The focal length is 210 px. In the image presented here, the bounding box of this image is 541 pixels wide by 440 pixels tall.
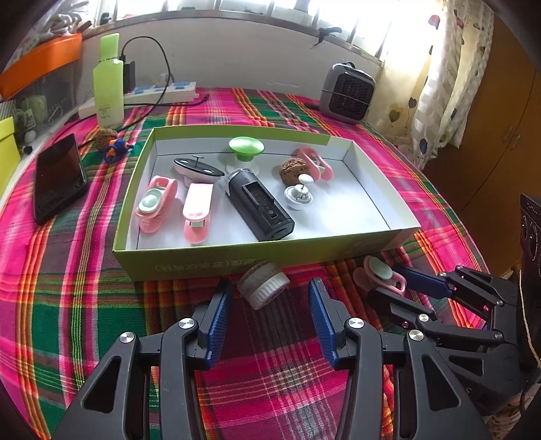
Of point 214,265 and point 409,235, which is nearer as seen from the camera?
point 214,265

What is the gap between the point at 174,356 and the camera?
0.189 feet

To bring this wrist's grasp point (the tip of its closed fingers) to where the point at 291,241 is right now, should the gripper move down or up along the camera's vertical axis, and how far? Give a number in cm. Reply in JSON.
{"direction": "up", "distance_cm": 2.9}

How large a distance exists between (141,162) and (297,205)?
13.6cm

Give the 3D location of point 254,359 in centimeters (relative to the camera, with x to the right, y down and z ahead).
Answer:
(-0.9, 7.4, 10.4)

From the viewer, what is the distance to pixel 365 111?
38.4cm

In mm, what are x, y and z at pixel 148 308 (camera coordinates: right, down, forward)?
(-75, 48, 106)

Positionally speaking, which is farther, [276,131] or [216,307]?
[276,131]

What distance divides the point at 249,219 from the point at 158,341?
105 millimetres

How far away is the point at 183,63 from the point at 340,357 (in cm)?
62.2

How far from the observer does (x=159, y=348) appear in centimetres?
6.4

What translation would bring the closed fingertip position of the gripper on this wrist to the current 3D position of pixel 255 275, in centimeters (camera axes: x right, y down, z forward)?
(-0.8, -1.0, -1.9)

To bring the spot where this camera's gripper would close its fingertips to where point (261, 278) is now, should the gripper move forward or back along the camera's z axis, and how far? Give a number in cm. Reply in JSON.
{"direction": "back", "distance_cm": 2.0}

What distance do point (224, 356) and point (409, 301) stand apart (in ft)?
0.400

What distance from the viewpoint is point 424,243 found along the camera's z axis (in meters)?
0.204

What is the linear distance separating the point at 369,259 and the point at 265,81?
1.879 feet

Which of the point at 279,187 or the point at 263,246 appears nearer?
the point at 263,246

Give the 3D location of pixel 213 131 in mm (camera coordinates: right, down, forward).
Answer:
(-58, -101, 191)

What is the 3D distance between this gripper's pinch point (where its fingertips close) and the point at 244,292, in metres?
0.022

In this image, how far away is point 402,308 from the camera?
0.112 meters

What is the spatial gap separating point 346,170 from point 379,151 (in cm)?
17.0

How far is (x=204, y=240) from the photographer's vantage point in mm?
136

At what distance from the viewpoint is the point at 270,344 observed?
0.365ft

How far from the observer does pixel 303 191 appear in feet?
0.559

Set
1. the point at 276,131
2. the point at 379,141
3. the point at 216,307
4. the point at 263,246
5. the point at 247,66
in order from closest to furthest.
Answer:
the point at 216,307 < the point at 263,246 < the point at 276,131 < the point at 379,141 < the point at 247,66

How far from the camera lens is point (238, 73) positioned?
446mm

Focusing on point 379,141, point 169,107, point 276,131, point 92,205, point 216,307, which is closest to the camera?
point 216,307
